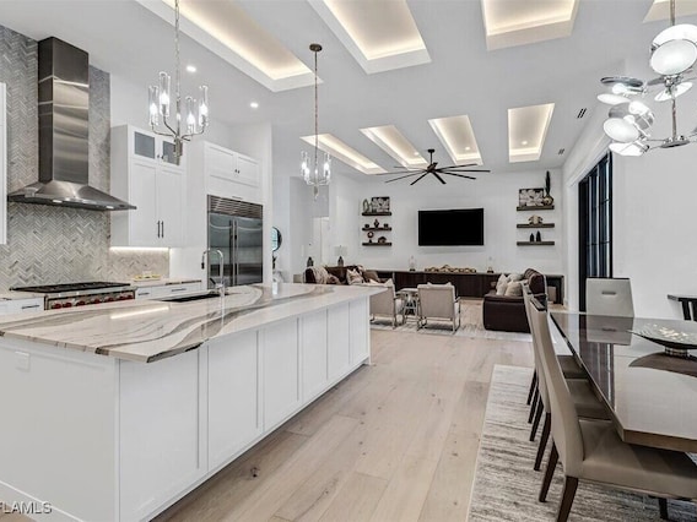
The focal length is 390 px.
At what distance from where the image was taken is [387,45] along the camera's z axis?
4084mm

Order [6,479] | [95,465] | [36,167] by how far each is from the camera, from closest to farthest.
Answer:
[95,465] < [6,479] < [36,167]

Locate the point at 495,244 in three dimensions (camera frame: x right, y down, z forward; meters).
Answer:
(3.80, -0.43, 10.02)

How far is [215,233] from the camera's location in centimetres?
518

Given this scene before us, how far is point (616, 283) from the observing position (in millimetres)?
3593

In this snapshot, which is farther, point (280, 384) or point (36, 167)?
point (36, 167)

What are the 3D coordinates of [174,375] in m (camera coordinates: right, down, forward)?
(-0.83, 0.55, 1.90)

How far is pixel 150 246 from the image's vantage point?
15.3 ft

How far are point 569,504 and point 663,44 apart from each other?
2290 mm

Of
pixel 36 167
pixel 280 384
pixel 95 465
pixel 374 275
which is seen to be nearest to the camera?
pixel 95 465

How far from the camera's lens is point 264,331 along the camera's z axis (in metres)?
2.53

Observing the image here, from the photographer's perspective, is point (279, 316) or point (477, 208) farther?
point (477, 208)

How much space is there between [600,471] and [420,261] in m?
9.39

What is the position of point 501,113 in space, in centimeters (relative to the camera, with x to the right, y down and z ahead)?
(216, -209, 548)

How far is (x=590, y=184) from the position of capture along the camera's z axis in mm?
6550

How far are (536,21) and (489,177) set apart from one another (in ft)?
21.9

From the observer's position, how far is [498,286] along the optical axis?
6897 mm

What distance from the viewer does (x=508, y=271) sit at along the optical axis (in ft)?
32.3

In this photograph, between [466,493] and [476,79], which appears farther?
[476,79]

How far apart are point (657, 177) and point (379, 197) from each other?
772cm

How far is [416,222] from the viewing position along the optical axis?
1087 centimetres

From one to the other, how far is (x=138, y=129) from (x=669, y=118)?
562 centimetres

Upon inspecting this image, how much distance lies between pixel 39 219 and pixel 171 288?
1.40 metres
